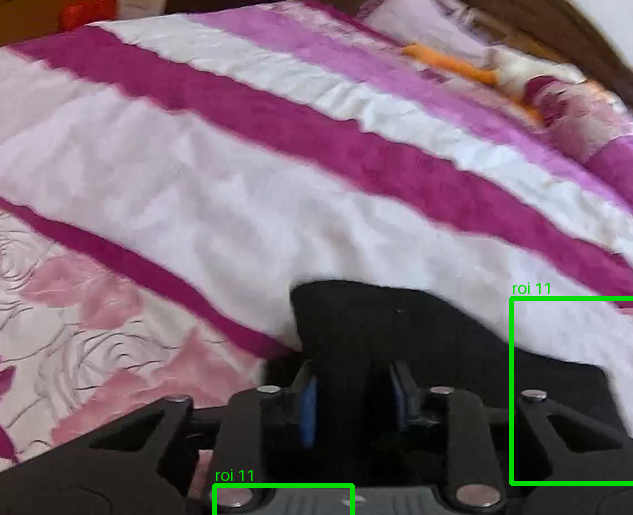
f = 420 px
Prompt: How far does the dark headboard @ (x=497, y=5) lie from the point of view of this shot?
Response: Somewhere near 151.0 cm.

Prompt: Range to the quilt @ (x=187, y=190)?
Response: About 27.3 cm from the camera.

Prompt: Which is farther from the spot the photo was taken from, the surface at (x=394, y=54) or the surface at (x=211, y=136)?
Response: The more distant is the surface at (x=394, y=54).

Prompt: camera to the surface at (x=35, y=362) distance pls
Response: About 14.6 cm from the camera.

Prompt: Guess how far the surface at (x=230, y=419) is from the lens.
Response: I'd say 8.6 cm.

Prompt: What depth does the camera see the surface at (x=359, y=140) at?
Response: I'd say 47.7 cm.

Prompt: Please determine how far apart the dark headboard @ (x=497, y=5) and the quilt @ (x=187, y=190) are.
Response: Just about 186.9 cm.

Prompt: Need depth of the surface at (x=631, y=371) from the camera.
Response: It's 28.3 cm away.

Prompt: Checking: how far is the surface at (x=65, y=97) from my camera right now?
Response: 34.0 cm.

